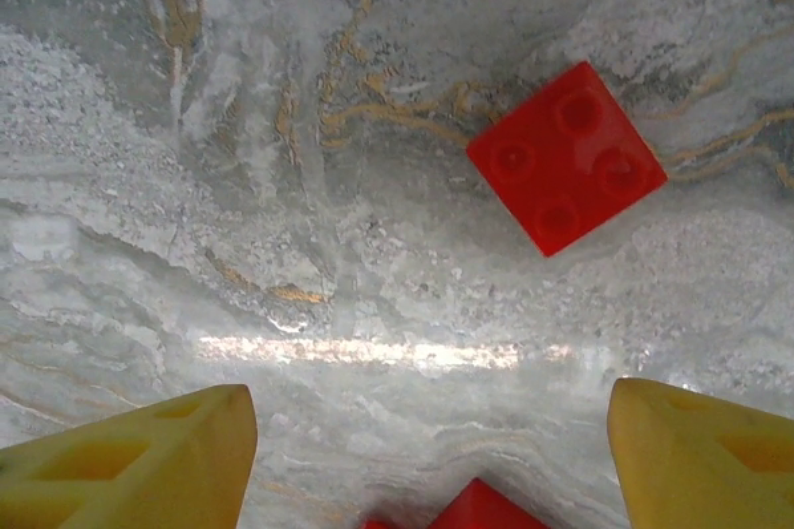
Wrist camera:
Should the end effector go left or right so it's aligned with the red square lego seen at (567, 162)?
Right
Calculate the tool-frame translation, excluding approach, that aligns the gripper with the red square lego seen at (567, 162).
Right by 1.1 inches, up by 1.3 inches
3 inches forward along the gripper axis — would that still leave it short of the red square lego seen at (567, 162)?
No
